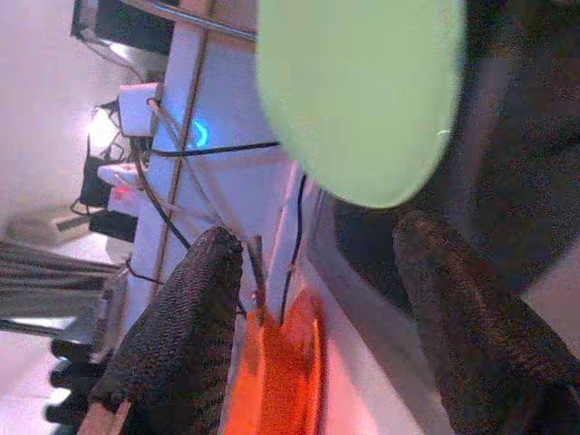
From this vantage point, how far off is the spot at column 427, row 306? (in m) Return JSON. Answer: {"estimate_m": 0.083}
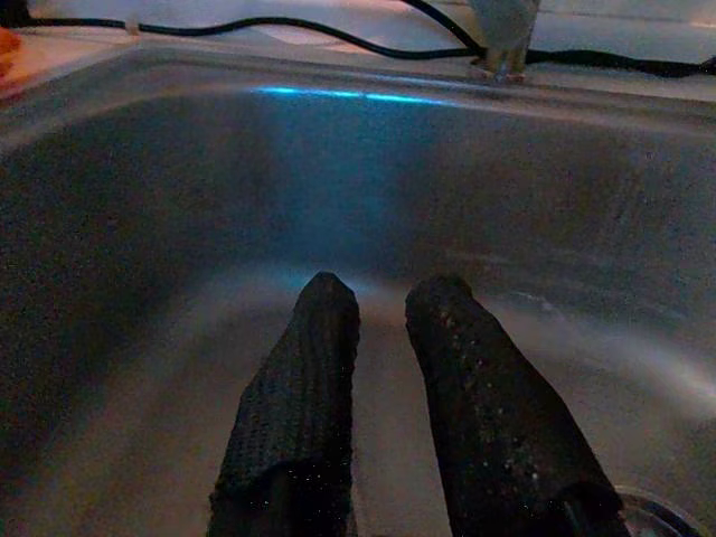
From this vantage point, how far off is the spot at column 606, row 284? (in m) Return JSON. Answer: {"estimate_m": 0.313}
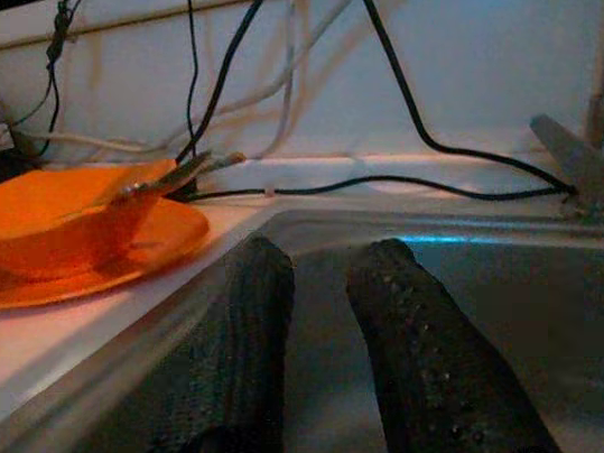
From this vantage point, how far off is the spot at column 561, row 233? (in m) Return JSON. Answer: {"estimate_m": 0.318}
